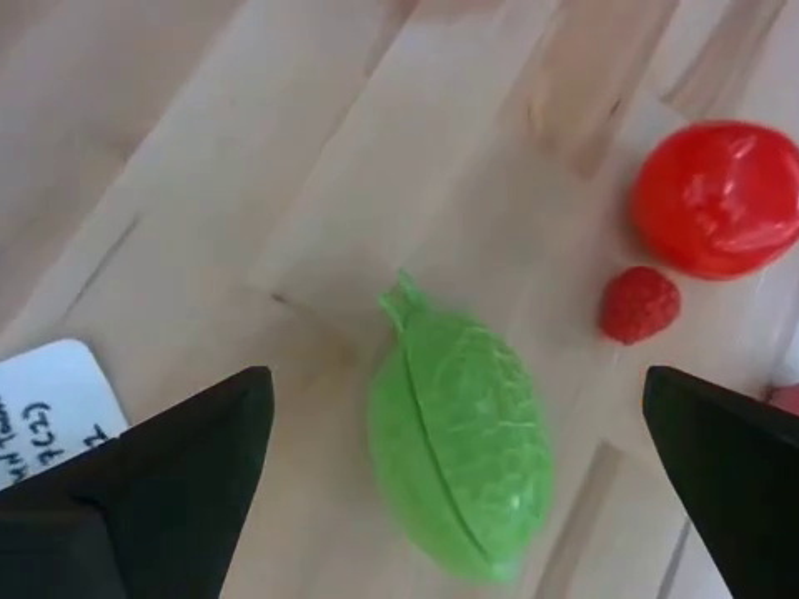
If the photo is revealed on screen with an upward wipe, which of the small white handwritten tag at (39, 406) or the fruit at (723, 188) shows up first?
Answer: the small white handwritten tag
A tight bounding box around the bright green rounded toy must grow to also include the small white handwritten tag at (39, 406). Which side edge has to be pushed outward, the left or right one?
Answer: left
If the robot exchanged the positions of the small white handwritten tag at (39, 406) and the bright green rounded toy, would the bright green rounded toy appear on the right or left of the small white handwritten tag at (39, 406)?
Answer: left
